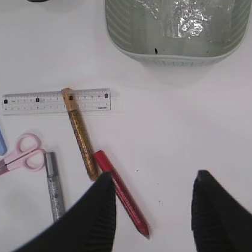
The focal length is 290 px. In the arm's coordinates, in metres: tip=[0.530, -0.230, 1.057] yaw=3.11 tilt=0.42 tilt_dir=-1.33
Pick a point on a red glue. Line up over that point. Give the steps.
Red glue: pixel (121, 193)
Where the gripper would land: (172, 131)
Offset right in the picture ~ -0.065 m
Offset up in the picture ~ -0.081 m
Picture right, in the arm's axes = (cos(yaw), sin(yaw)) = (cos(3.11), sin(3.11)) = (-1.000, 0.032)
Picture up, in the arm's axes = (-sin(yaw), cos(yaw)) = (-0.032, -1.000)
Move = offset right * picture right + offset up * picture up = -0.065 * (-1.000, 0.032) + (-0.081) * (-0.032, -1.000) = (0.068, 0.079) m
Target = tip + move = (0.530, -0.230) + (0.068, 0.079) = (0.598, -0.151) m
Distance to move = sqrt(0.068**2 + 0.079**2) = 0.104 m
Already lined up (within 0.02 m)? 0.104 >= 0.02, so no
